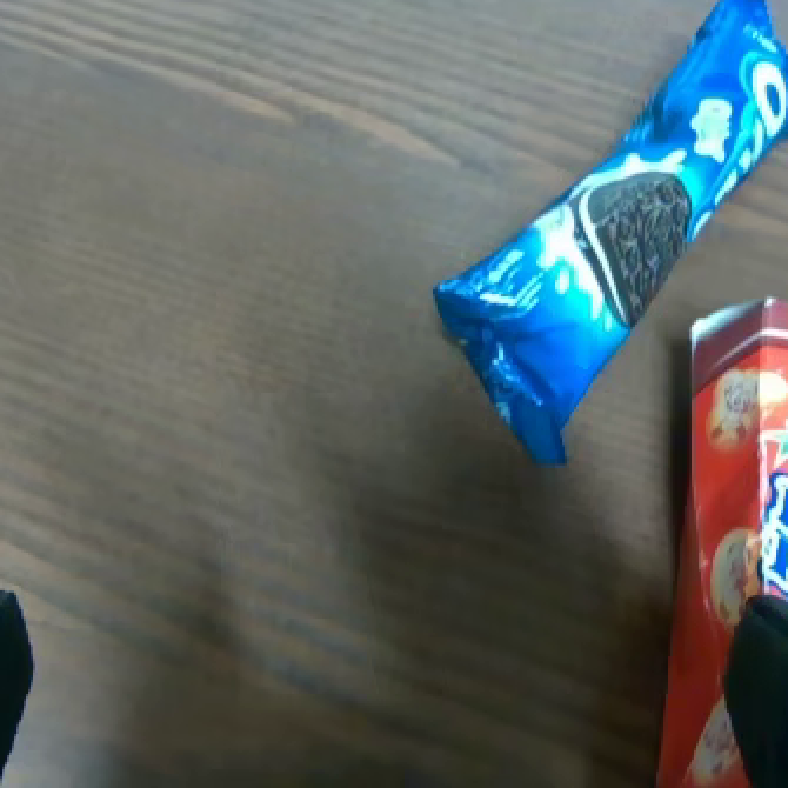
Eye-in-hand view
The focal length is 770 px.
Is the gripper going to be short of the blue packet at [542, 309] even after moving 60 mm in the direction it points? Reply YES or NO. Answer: YES
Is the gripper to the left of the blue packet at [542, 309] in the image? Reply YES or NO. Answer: YES
